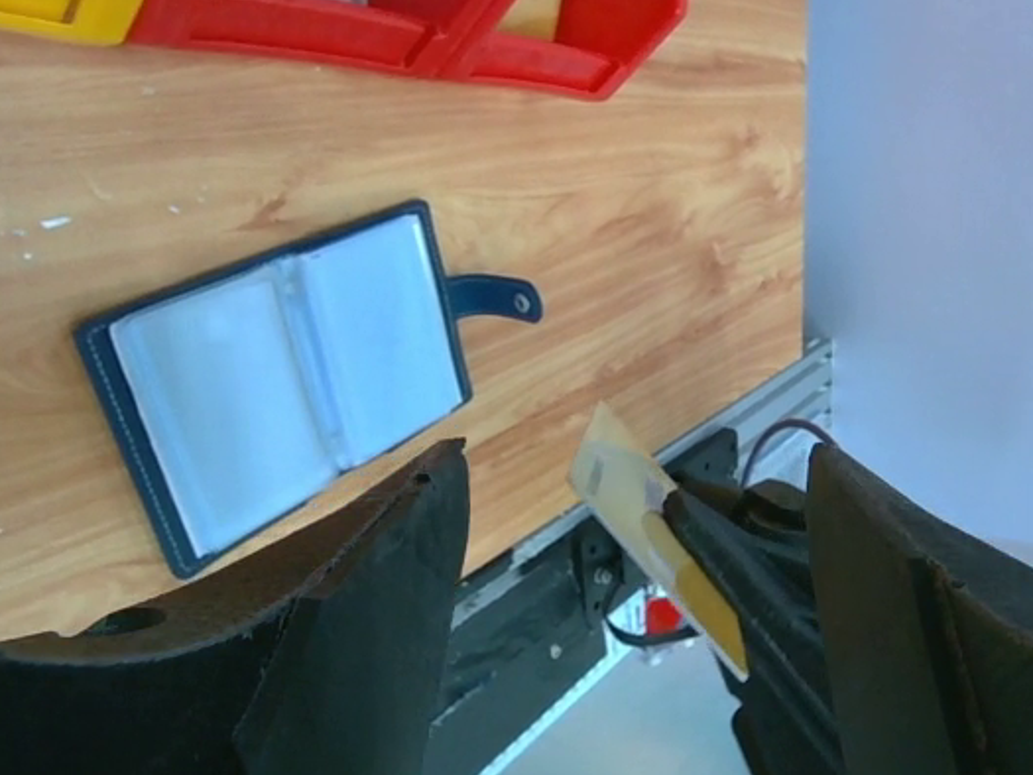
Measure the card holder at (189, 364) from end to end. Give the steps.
Actual span ≈ 18.1 cm
Endpoints: (123, 454), (528, 281)
Span in pixels = √((528 − 123)² + (454 − 281)²) = 440 px
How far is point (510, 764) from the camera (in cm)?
49.9
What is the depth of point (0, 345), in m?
0.261
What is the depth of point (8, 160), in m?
0.256
